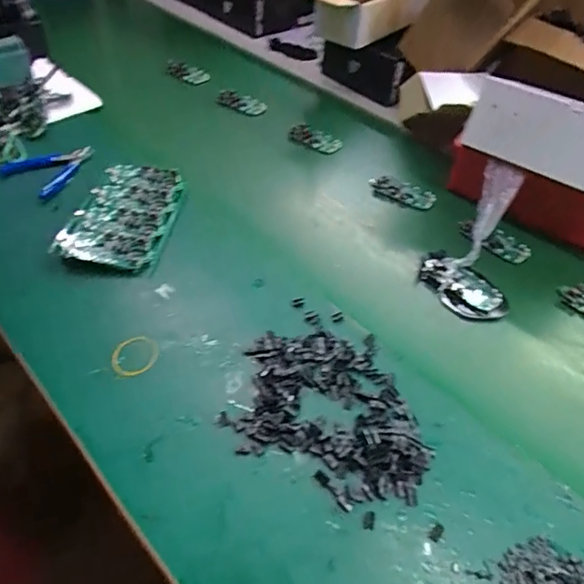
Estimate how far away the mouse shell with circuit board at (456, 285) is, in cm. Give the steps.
Opposite edges: (420, 260), (504, 316)
Physical span ~ 12.4 cm
Span in the image = sqrt((504 - 420)**2 + (316 - 260)**2) = 101 px
Focal length ~ 490 px
Depth = focal length * physical span / span in the image = 490 * 12.4 / 101 = 60.2 cm
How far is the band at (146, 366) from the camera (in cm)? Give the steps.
Opposite edges: (111, 356), (158, 356)
Physical span ~ 5.0 cm
Span in the image = 158 - 111 = 47 px
Depth = focal length * physical span / span in the image = 490 * 5.0 / 47 = 52.1 cm
